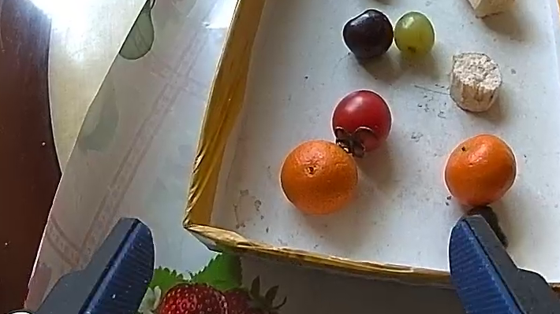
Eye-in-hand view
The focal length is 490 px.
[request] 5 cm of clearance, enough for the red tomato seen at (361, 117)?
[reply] yes
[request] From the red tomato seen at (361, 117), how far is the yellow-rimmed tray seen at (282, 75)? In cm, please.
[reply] 6.4
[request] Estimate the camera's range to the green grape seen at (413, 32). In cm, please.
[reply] 26.8
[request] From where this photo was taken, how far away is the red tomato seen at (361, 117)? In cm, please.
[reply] 23.5
